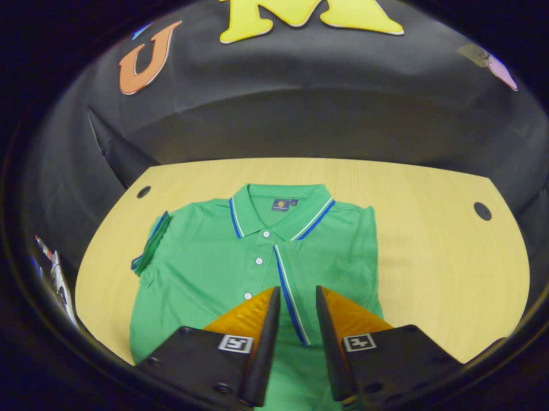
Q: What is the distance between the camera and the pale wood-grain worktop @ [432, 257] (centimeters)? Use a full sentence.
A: From the viewpoint of this photo, the pale wood-grain worktop @ [432, 257] is 17.6 centimeters away.
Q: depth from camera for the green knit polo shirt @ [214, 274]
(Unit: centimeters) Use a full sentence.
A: From the viewpoint of this photo, the green knit polo shirt @ [214, 274] is 22.8 centimeters away.
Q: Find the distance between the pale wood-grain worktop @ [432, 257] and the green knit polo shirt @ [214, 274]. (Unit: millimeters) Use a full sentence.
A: The segment joining the pale wood-grain worktop @ [432, 257] and the green knit polo shirt @ [214, 274] has a length of 307 millimeters.
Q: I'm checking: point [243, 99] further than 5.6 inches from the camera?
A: yes
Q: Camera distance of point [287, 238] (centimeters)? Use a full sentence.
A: Point [287, 238] has a depth from the camera of 25.3 centimeters.
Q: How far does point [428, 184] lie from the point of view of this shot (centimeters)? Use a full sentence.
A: Seen from the camera, point [428, 184] lies at a depth of 27.9 centimeters.
